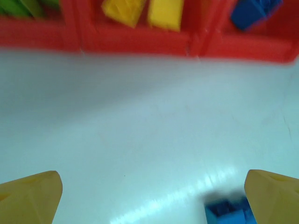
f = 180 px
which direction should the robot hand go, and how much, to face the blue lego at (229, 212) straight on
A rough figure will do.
Needs 87 millimetres right and 118 millimetres down to point at the blue lego at (229, 212).
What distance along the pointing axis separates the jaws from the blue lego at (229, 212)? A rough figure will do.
The blue lego at (229, 212) is 66 millimetres ahead.
